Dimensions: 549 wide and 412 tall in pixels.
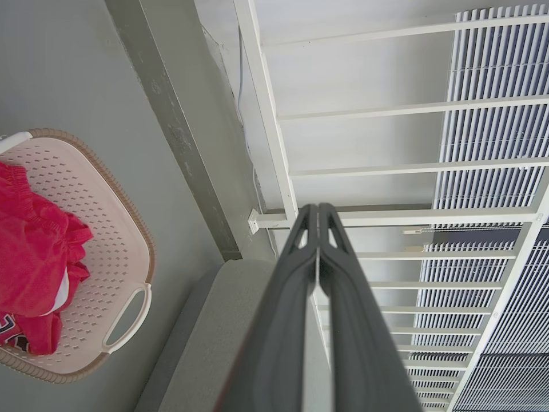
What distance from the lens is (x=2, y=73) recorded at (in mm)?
402

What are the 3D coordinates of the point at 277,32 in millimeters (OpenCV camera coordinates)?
(9, -537, 839)

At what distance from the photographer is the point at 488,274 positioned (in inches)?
40.84

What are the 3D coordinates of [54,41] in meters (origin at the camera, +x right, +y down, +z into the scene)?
(-0.361, -0.270, 0.469)

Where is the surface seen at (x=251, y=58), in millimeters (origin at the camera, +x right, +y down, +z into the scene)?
(-58, -370, 691)

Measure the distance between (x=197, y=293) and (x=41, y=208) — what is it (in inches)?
16.42

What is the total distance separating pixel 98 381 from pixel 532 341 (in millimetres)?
1753

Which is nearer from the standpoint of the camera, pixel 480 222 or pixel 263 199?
pixel 480 222

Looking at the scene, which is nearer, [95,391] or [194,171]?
[95,391]

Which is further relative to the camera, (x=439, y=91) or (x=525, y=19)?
(x=439, y=91)

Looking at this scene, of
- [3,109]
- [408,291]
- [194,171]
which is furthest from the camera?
[408,291]

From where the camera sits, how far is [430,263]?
1.081 m

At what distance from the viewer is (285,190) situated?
0.924m

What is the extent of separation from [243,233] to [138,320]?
57.3 centimetres

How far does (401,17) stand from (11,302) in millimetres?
1010

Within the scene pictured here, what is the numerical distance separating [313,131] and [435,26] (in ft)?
1.766

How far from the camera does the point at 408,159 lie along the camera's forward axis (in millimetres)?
1021

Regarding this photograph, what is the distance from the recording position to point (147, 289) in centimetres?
46.8

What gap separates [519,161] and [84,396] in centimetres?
114.5

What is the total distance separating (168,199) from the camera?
2.425ft

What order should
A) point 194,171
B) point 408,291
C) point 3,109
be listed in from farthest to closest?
1. point 408,291
2. point 194,171
3. point 3,109

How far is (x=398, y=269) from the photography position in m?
1.196

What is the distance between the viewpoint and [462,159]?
0.766 metres
